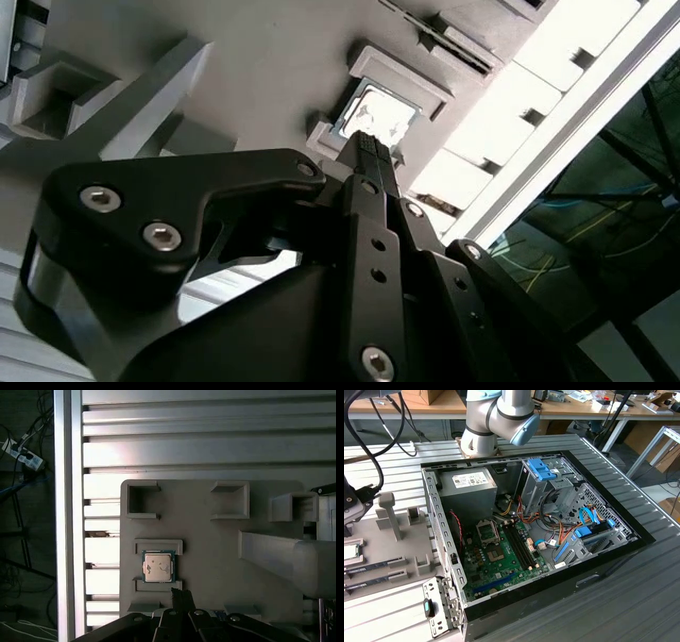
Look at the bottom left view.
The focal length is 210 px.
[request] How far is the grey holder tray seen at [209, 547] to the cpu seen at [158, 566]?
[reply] 2.5 in
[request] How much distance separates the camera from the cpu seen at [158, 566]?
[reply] 9.3 in
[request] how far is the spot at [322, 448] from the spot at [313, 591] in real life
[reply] 8.6 in
